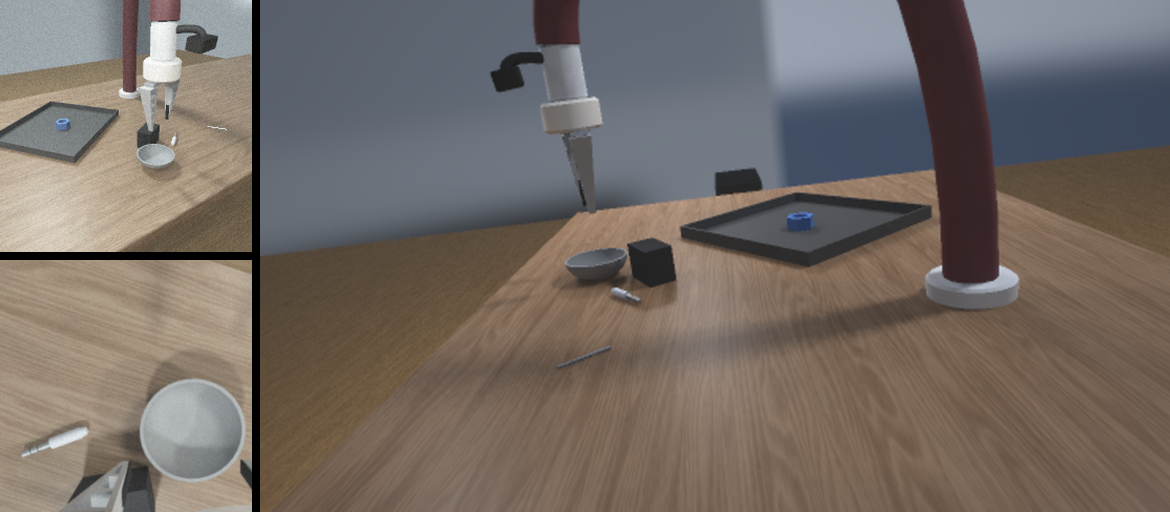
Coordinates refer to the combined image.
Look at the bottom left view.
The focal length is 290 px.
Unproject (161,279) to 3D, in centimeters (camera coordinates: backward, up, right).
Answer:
(-25.5, 9.5, 3.2)

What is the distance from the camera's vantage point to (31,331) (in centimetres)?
27.3

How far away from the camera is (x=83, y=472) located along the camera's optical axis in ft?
0.93

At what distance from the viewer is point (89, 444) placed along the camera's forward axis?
0.28 meters

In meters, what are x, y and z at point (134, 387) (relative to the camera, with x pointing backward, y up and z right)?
(-0.268, -0.002, 0.008)

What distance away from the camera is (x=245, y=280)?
24.7 cm

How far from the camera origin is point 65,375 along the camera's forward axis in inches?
10.78

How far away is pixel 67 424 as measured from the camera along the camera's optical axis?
0.915 feet

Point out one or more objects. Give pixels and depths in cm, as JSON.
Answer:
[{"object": "plug", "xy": [57, 441], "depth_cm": 27.1}, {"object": "bowl", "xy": [192, 430], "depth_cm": 26.3}]

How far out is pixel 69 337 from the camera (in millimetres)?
269

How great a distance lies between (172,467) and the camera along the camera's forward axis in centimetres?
25.4
